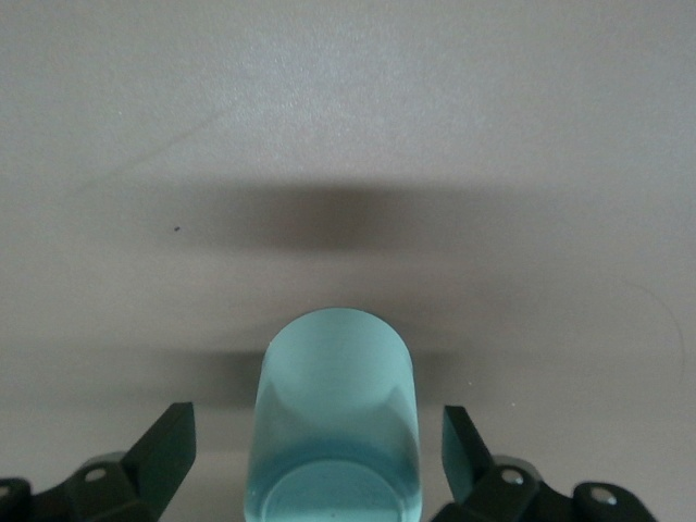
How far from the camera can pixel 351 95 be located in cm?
17.4

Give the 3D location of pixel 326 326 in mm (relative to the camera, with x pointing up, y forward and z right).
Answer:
(-28, 186, -11)

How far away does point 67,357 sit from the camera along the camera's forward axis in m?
0.202

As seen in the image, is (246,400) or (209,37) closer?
(209,37)

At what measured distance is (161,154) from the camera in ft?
0.587

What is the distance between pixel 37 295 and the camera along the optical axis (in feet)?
0.636

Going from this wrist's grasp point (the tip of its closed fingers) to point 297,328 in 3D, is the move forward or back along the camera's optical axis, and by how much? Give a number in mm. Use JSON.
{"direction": "forward", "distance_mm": 27}

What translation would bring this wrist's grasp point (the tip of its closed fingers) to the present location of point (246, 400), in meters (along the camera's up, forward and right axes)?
(-0.009, 0.045, -0.041)

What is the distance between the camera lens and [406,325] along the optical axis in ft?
0.657

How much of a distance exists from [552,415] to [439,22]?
0.632 ft

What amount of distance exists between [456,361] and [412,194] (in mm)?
84

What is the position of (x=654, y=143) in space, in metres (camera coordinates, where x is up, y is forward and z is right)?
(0.052, 0.180, 0.131)

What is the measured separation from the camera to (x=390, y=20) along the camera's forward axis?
0.167m

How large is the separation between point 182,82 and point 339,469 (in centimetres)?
15.8

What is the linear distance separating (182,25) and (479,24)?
0.119m

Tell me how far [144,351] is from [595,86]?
23.5 centimetres

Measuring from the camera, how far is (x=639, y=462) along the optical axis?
0.220 metres

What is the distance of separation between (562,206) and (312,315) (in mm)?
123

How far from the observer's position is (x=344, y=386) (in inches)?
5.73

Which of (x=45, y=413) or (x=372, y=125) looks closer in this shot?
(x=372, y=125)

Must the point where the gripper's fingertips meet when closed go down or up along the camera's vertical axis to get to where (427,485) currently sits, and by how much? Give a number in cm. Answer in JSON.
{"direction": "down", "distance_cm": 5.9}

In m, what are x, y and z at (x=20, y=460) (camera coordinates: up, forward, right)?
(-0.102, 0.215, -0.170)

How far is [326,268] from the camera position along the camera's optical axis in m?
0.193

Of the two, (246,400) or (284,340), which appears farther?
(246,400)

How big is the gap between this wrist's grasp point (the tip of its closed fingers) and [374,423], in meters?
0.039
